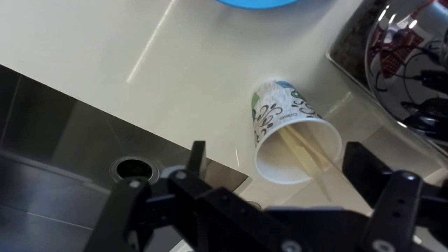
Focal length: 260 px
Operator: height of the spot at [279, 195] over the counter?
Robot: It's 0.0 cm up.
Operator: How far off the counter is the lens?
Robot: It's 29.5 cm up.
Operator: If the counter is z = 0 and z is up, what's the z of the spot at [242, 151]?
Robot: Its height is 0.0 cm.
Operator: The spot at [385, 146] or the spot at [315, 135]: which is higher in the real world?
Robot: It's the spot at [315, 135].
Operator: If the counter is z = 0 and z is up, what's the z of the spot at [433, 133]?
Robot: It's 15.4 cm up.
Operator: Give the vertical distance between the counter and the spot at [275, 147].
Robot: Its height is 6.8 cm.
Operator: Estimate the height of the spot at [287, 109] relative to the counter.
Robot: Its height is 8.9 cm.
